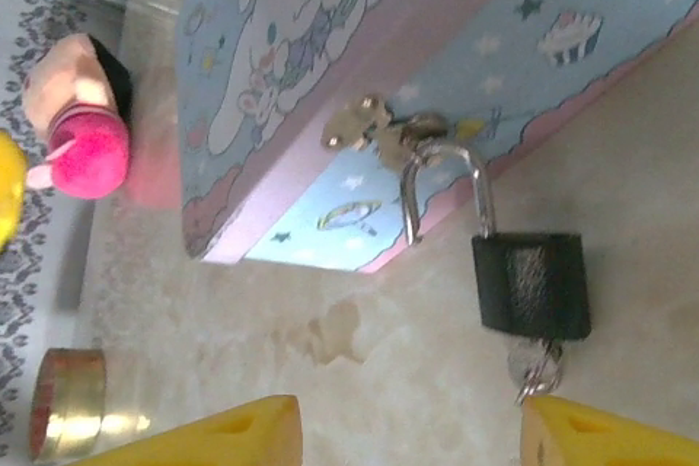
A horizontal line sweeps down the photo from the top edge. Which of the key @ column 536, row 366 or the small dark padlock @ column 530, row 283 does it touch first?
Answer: the small dark padlock
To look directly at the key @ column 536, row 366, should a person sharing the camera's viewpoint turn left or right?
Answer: right
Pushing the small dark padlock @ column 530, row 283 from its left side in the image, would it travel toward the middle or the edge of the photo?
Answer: the edge
